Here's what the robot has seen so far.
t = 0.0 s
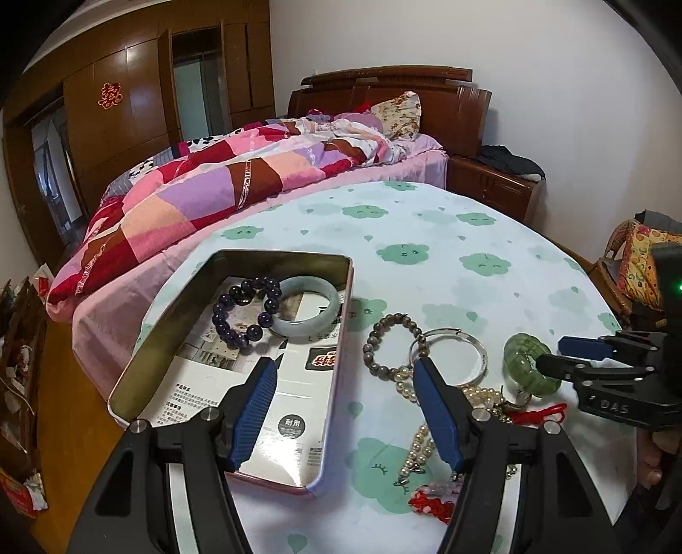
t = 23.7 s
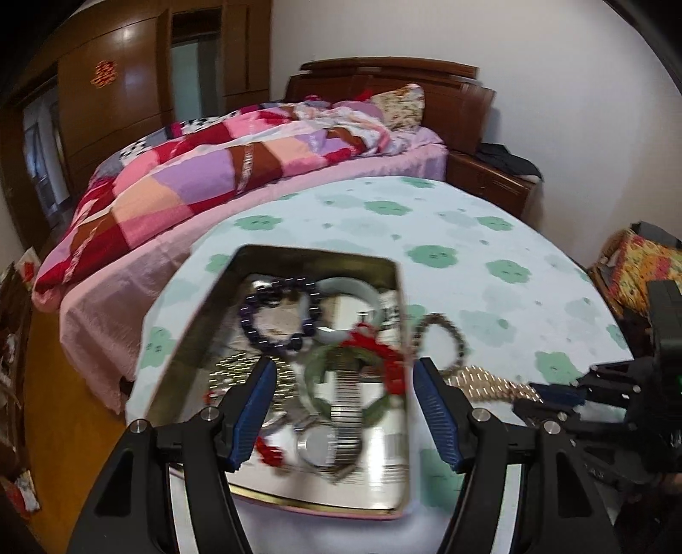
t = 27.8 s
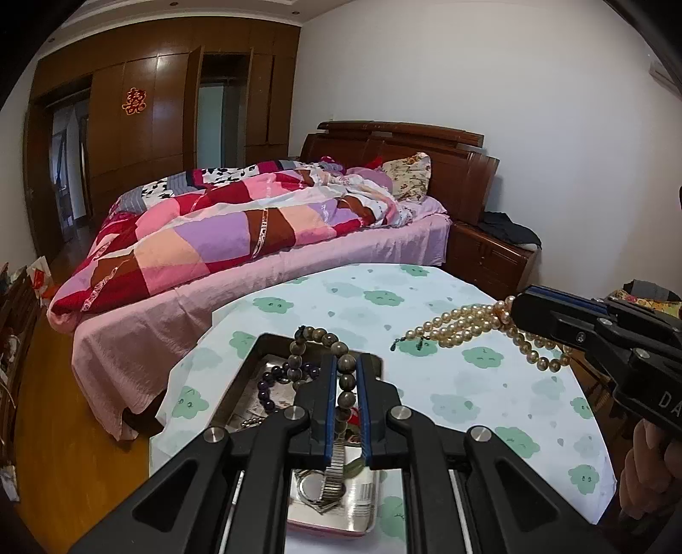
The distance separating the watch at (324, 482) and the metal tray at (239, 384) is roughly 13.2 cm.
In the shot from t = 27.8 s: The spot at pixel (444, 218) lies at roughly 147.7 cm from the camera.
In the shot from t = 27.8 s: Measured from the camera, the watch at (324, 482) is 17.8 cm away.
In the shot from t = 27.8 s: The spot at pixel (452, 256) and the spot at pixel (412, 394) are 140.8 cm apart.
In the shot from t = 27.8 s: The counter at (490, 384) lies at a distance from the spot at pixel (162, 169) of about 326.6 cm.
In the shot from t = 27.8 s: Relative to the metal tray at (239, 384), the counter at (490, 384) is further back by 5.8 cm.
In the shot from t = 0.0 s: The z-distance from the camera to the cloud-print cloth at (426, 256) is 30.7 cm.
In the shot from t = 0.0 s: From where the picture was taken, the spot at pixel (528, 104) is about 95.1 cm away.
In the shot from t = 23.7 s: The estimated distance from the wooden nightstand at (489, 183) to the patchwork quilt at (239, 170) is 122.9 cm.
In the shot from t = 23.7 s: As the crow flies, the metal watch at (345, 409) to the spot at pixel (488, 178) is 145.5 cm.
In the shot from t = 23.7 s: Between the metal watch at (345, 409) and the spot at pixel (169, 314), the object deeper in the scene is the spot at pixel (169, 314).
